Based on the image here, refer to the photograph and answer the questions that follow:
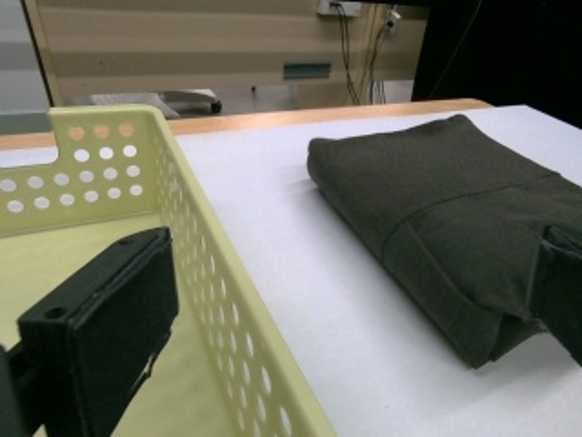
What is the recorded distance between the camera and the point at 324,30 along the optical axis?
1529mm

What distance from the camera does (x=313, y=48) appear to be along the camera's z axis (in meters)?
1.554

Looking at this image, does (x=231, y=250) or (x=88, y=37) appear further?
(x=88, y=37)

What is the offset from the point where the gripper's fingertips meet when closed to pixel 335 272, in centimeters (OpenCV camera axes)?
(1.6, 3.0, 16.3)

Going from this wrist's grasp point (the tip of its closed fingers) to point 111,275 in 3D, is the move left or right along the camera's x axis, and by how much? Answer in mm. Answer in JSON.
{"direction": "left", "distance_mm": 48}

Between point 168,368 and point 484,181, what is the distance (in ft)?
0.822

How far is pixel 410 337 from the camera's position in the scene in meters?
0.233

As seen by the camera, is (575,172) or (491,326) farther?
(575,172)

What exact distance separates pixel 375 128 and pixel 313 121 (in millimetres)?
96

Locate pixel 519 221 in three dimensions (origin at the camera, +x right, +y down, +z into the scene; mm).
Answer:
(146, 2, 244)

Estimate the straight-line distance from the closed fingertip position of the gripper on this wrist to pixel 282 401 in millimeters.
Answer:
51

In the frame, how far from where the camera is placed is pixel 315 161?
33.7cm

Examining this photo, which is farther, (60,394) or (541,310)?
(541,310)

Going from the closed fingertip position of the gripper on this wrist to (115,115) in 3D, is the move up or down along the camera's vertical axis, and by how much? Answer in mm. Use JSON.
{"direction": "up", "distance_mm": 76}

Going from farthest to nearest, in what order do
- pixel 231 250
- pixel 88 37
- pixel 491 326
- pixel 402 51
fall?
pixel 402 51 > pixel 88 37 > pixel 491 326 > pixel 231 250

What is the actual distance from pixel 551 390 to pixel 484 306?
0.070m

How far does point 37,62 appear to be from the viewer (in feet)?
3.897

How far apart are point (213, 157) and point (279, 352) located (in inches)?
12.20

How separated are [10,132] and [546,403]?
350 millimetres

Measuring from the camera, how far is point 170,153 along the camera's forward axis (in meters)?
0.234

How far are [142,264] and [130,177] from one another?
23.2 centimetres

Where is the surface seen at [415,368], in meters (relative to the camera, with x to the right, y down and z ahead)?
(0.069, 0.084, 0.216)

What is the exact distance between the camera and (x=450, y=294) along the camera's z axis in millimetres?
213

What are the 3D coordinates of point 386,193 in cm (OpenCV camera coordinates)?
(6.8, -1.8, 27.9)

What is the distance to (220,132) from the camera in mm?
457

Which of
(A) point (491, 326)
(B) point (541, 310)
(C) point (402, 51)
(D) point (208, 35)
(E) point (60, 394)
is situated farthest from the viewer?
(C) point (402, 51)

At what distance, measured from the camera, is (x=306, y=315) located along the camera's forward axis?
24.1 cm
